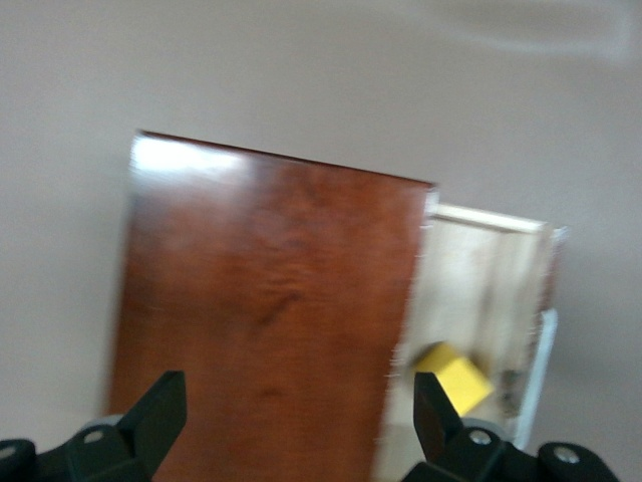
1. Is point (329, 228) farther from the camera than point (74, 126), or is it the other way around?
point (74, 126)
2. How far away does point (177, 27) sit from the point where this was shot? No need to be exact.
roughly 531 millimeters
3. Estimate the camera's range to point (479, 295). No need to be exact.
roughly 425 millimeters
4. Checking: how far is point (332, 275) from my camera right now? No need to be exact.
roughly 336 millimeters
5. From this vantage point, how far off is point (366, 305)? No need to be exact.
roughly 337 millimeters
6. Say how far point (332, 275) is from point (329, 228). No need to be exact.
roughly 41 millimeters
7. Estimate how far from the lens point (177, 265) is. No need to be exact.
roughly 340 millimeters
